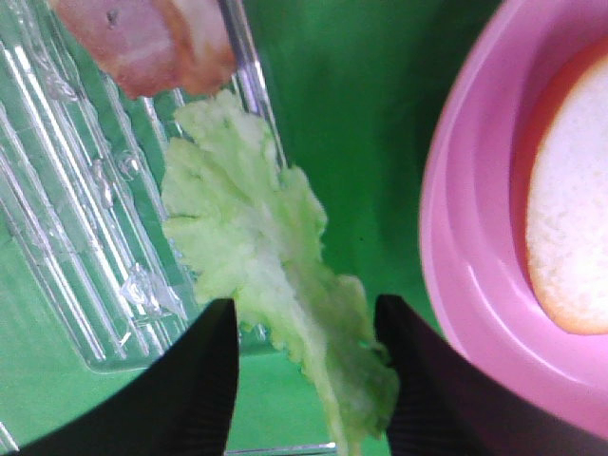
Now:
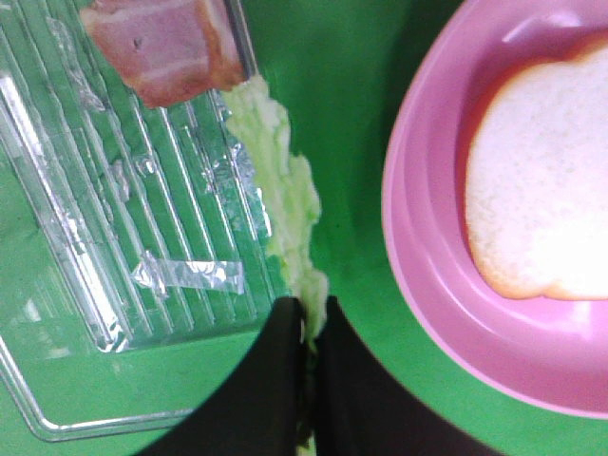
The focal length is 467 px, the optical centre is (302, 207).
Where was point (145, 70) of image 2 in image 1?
[123, 51]
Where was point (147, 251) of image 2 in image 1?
[137, 263]
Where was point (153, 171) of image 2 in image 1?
[139, 172]
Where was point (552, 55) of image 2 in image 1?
out of view
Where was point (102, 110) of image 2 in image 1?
[74, 100]
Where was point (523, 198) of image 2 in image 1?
[603, 215]
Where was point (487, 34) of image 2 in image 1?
[568, 0]
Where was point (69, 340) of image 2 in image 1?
[57, 357]
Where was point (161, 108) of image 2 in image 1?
[145, 98]
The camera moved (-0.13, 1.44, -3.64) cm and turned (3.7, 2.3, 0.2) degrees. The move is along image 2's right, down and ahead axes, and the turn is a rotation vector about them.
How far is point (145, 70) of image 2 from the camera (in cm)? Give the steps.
Same point in image 1: (123, 51)
Lens distortion: small
With the camera's turn undone = (123, 51) rotated by (-3.7, -2.3, -0.2) degrees = (104, 82)
Shift in x = 104 - 145 = -41 px
Pixels from centre = 104 - 302 = -198 px
Depth = (focal length · move right - pixels from centre · move ahead) / shift = (467 · (-0.13) - (-198) · (-3.64)) / (-41) = (-60.71 - 720.72) / (-41) = -781.43 / (-41) = 19.1 cm
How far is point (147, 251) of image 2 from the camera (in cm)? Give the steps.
Same point in image 1: (137, 263)
Lens distortion: small
With the camera's turn undone = (137, 263) rotated by (-3.7, -2.3, -0.2) degrees = (114, 296)
Shift in y = 296 - 251 = 45 px
Pixels from centre = 296 - 207 = 89 px
Depth = (focal length · move down - pixels from centre · move ahead) / shift = (467 · 1.44 - 89 · (-3.64)) / 45 = (672.48 - (-323.96)) / 45 = 996.44 / 45 = 22.1 cm
